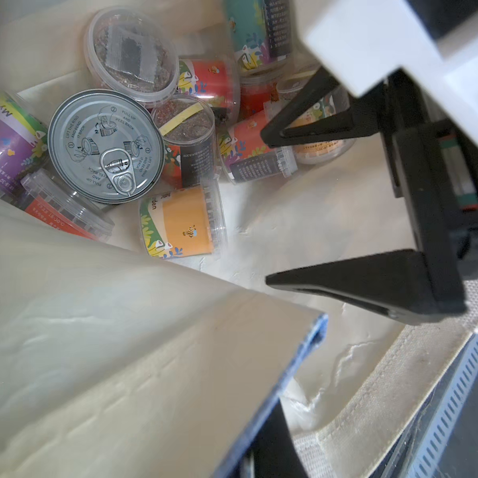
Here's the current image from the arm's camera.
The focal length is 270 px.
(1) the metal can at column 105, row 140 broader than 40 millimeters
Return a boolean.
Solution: True
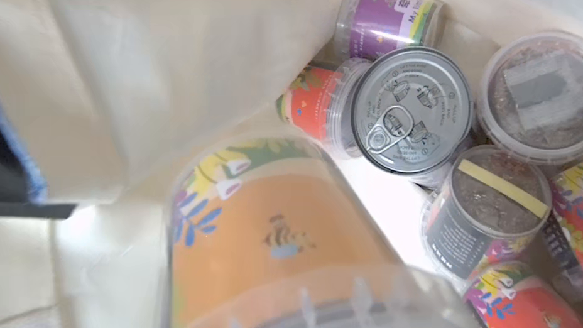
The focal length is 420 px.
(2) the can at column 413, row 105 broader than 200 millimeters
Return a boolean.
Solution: False
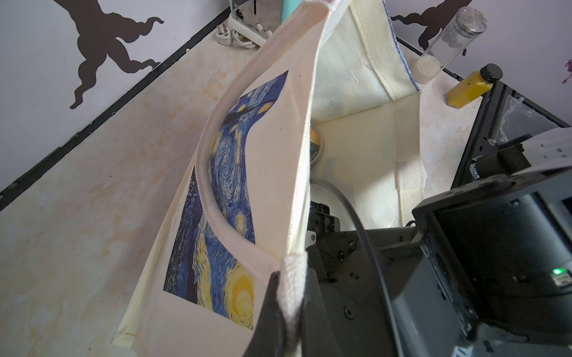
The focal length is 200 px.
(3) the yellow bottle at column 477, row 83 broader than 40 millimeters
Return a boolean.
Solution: True
